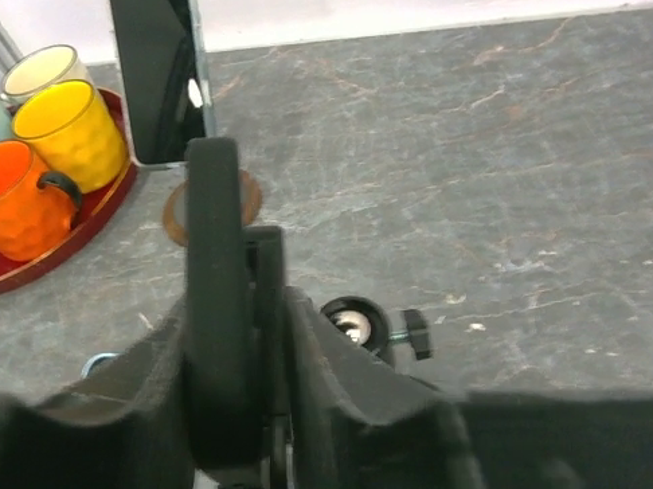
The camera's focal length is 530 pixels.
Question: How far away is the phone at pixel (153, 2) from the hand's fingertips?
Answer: about 12.5 inches

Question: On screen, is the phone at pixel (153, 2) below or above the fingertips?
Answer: above

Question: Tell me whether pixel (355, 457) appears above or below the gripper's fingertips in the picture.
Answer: below

